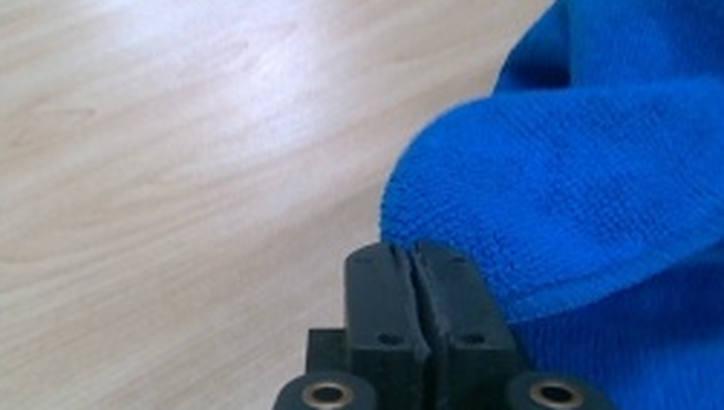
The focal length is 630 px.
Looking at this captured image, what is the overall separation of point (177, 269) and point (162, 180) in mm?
41

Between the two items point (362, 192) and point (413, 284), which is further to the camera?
point (362, 192)

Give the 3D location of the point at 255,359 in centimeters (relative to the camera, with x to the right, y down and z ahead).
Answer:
(-3.0, 4.3, 17.2)

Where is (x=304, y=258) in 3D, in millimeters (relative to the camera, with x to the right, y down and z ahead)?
(-18, 17, 198)

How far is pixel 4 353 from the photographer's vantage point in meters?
0.170

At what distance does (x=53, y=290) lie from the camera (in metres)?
0.185

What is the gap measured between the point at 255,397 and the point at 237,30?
180 millimetres

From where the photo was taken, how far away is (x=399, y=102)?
25.5cm

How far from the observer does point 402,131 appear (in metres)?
0.243

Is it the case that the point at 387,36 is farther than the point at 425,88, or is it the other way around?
the point at 387,36

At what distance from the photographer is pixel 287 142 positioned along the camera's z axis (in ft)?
0.773

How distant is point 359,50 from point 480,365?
22.2cm

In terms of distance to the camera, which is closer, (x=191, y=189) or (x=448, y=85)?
(x=191, y=189)

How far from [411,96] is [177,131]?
93mm

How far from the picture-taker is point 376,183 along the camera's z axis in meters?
0.222

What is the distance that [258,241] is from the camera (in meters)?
0.202

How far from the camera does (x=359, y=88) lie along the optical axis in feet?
0.855
